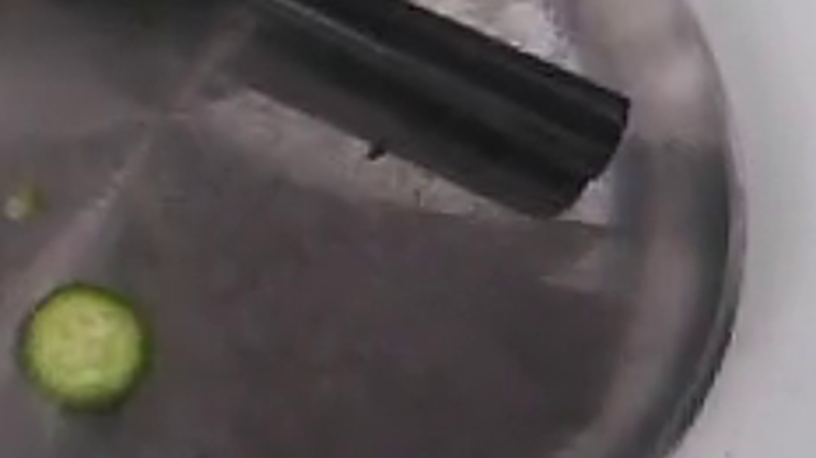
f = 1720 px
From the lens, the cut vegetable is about 34 centimeters away.
